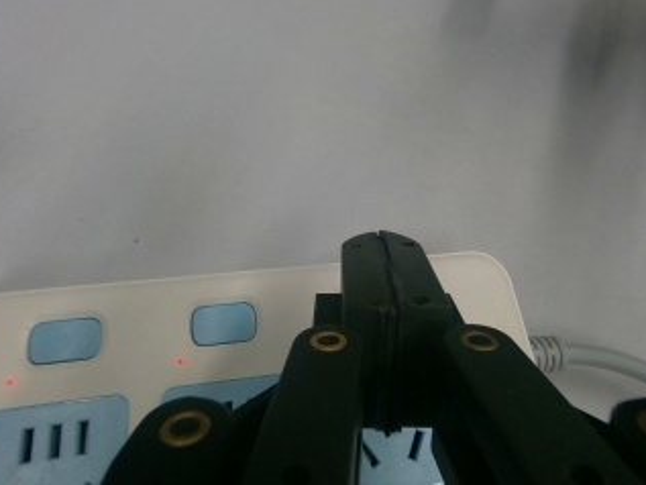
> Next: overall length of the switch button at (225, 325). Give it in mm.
18 mm
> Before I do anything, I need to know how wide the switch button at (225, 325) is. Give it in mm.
11 mm
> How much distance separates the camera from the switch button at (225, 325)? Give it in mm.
127 mm
